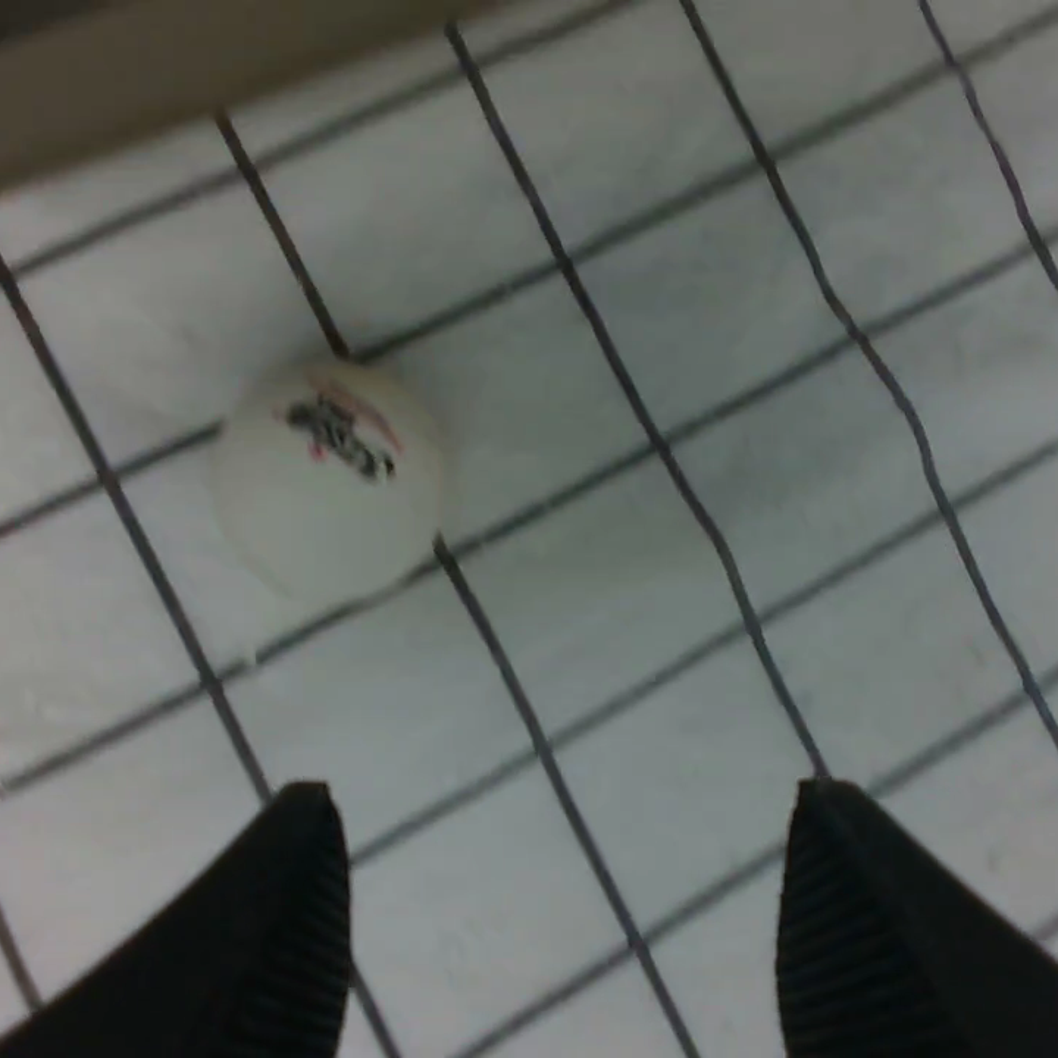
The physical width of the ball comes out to 3.8 centimetres.
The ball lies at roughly 21.0 centimetres from the camera.
